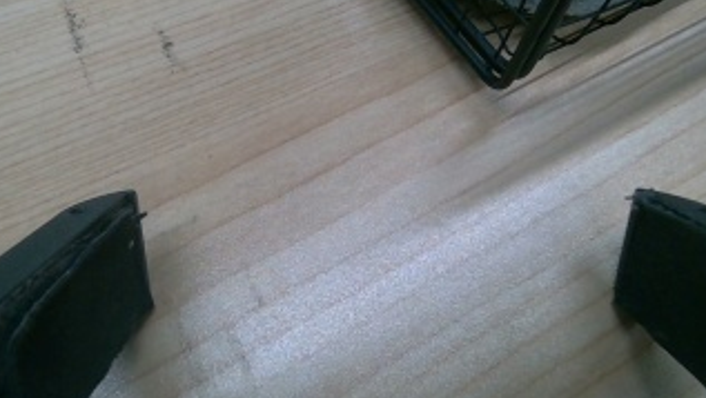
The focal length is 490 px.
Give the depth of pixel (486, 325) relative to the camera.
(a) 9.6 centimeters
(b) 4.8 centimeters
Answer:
a
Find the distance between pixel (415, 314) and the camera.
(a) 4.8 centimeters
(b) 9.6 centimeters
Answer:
b
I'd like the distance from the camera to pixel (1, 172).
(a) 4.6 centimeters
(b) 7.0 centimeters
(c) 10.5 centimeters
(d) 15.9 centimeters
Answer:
c
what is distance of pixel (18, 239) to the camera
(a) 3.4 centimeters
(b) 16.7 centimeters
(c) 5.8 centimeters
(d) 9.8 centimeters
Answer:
d
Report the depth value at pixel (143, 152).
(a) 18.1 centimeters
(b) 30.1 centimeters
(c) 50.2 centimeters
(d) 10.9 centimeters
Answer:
d
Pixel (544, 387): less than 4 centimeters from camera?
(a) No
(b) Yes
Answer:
a
